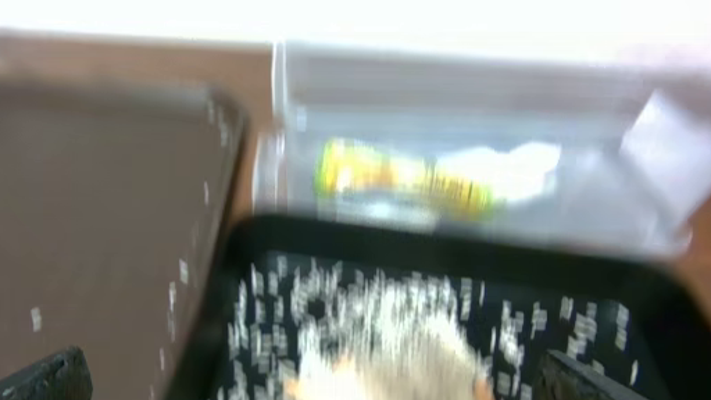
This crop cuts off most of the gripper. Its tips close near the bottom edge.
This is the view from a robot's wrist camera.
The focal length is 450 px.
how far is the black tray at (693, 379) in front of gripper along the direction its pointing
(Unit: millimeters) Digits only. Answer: 110
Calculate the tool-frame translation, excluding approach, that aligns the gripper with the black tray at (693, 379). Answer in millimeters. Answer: right: 205, down: 102
